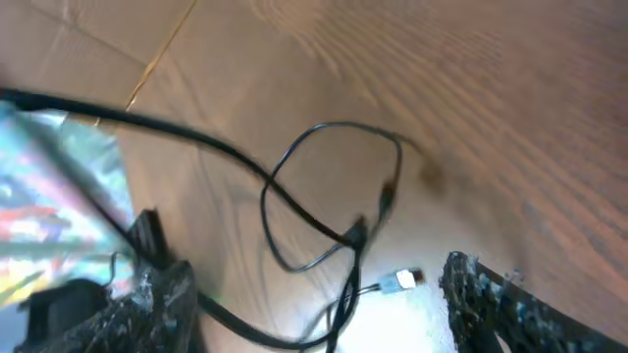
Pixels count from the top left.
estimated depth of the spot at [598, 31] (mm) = 246
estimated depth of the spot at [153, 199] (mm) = 593
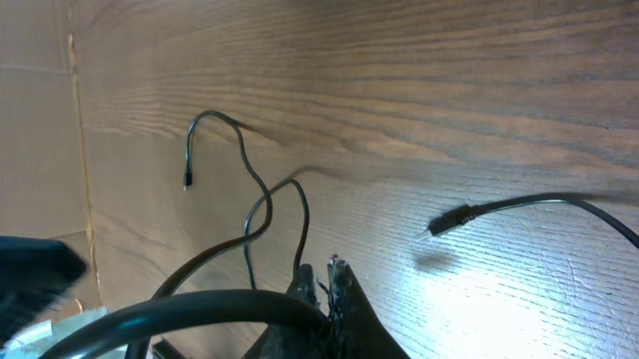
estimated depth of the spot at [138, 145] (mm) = 569
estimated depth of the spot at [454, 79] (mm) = 225
